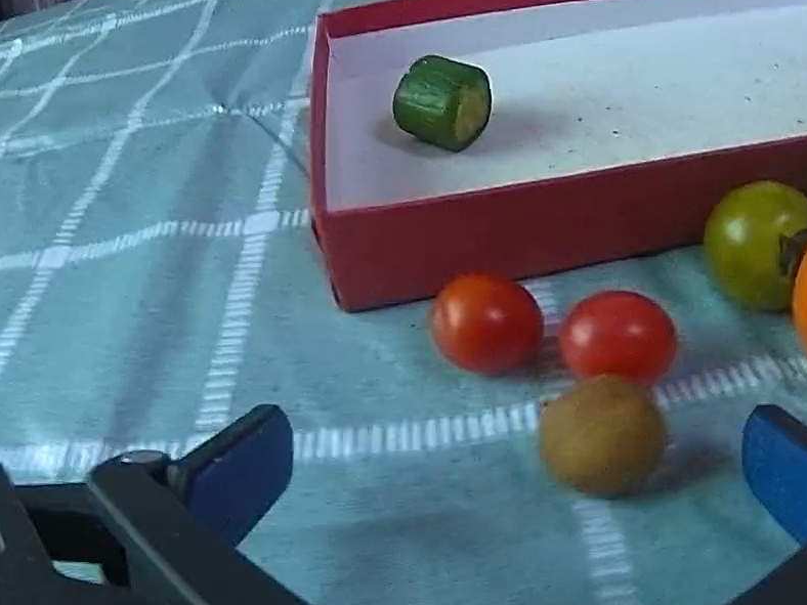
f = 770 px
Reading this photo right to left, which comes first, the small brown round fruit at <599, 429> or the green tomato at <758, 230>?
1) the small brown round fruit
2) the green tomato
2
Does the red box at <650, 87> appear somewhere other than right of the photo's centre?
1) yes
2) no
2
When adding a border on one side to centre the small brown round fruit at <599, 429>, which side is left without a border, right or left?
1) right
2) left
2
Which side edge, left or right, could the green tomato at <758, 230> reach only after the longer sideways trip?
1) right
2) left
2
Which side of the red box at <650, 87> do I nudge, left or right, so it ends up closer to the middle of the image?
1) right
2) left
1
